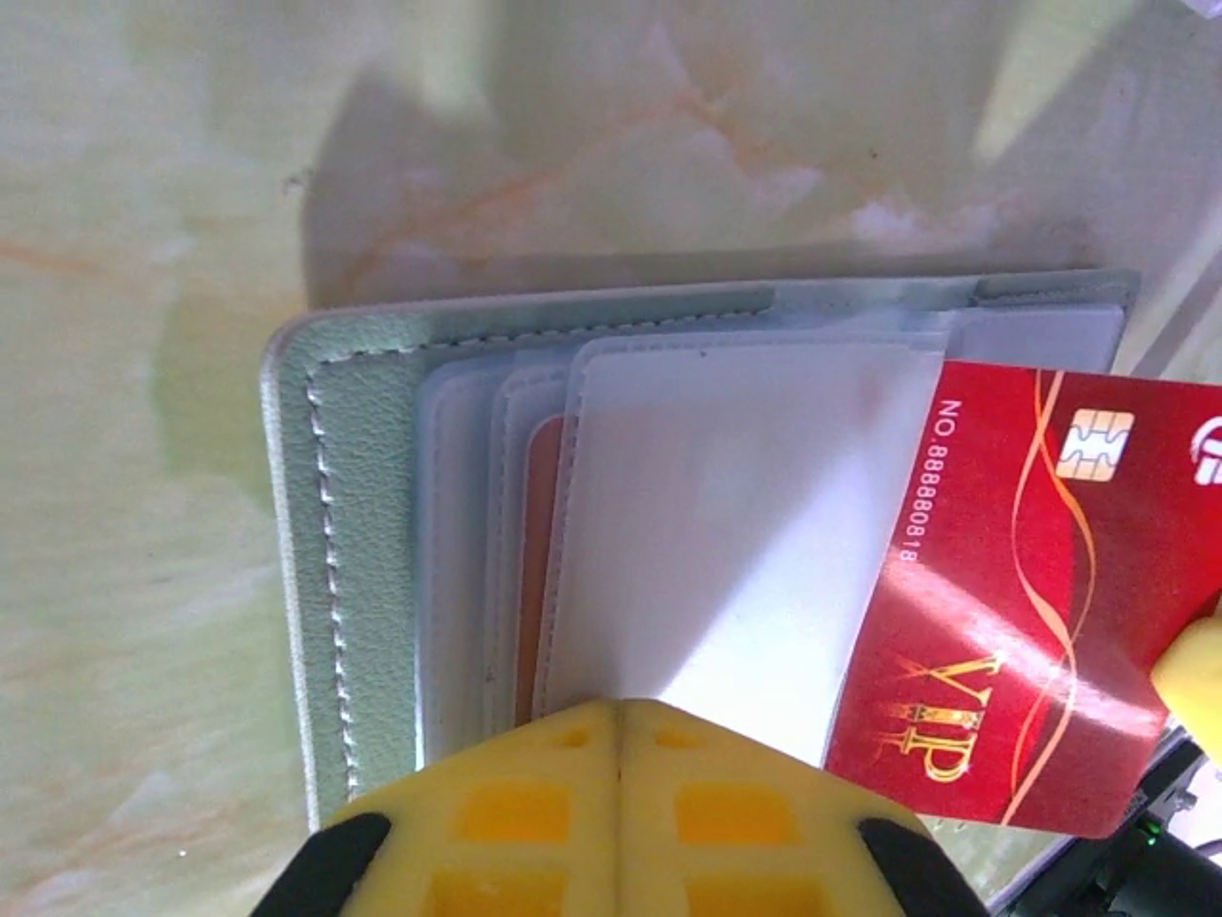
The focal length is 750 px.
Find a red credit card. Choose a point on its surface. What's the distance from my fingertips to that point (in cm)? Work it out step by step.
Where the fingertips would meet: at (619, 692), depth ≈ 9.5 cm
Red credit card: at (1054, 554), depth ≈ 11.6 cm
Forward = object depth - fingertip depth = 11.6 - 9.5 = 2.1 cm
Right of the fingertips ≈ 6.8 cm
Down from the fingertips ≈ -1.5 cm
Distance = sqrt(forward^2 + right^2 + down^2) = sqrt(2.1^2 + 6.8^2 + (-1.5)^2) = 7.3 cm
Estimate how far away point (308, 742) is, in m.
0.080
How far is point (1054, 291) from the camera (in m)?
0.131
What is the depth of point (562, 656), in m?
0.086
